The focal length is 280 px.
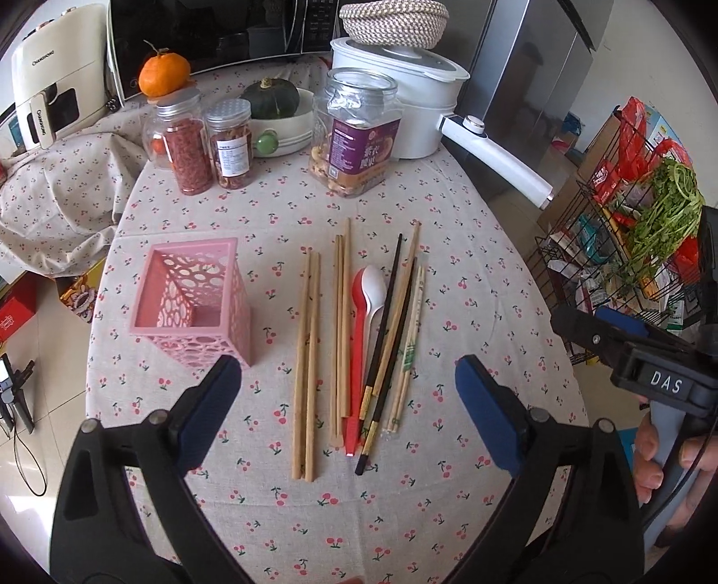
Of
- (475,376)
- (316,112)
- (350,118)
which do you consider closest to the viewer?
(475,376)

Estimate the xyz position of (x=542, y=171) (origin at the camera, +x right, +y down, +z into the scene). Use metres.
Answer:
(1.289, -0.726, 1.372)

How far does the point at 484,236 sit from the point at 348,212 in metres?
0.207

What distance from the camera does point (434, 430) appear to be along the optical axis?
0.225 m

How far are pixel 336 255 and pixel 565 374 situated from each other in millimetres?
339

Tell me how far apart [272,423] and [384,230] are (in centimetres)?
26.3

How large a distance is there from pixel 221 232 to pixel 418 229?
0.833 feet

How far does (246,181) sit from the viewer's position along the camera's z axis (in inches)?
14.07

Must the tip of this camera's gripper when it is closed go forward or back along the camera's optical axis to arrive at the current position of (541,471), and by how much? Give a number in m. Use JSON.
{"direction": "back", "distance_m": 0.088}

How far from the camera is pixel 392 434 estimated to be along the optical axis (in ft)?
0.723

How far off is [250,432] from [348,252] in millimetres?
219

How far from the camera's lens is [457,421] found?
23.1 centimetres

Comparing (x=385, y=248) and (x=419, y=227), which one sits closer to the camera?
(x=385, y=248)

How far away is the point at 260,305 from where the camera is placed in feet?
0.897

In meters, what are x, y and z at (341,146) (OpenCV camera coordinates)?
(-0.006, -0.164, 0.306)

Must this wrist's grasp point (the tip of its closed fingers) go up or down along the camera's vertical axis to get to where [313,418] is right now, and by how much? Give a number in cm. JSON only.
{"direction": "down", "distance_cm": 8.3}

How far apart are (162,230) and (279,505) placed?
0.343 metres

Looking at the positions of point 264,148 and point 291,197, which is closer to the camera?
point 264,148

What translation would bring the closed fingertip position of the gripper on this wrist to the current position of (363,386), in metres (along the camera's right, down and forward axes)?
(0.015, 0.061, 0.111)

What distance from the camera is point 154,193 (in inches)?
13.05

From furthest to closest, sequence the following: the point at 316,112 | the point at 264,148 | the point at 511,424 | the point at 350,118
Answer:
the point at 264,148
the point at 316,112
the point at 350,118
the point at 511,424

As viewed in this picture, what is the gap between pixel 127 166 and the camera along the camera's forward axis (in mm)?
385

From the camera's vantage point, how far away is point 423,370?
258 millimetres

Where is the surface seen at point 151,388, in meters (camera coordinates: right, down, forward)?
(-0.192, 0.104, 0.206)

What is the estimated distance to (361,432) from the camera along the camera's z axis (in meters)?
0.217

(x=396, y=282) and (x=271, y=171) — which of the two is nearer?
(x=396, y=282)

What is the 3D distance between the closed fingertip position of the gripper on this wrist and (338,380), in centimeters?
12.1
